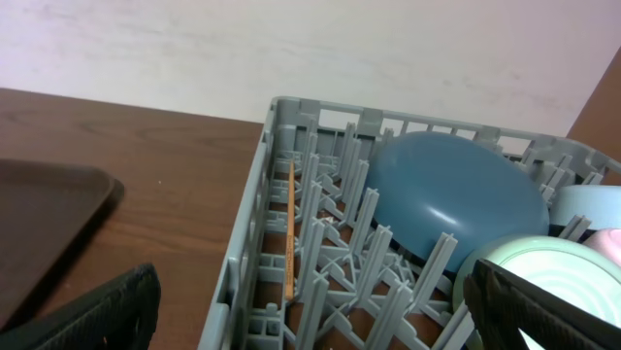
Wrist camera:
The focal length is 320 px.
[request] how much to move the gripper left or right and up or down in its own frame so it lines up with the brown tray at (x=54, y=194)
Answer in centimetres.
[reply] 28.5 left, then 9.5 down
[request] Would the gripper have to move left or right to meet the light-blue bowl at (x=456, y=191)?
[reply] right
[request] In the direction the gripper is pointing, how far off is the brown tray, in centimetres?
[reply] 23.4
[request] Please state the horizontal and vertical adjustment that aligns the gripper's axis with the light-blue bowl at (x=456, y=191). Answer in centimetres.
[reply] 13.9 right, then 6.7 down
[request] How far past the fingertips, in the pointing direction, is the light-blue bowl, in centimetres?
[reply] 19.2
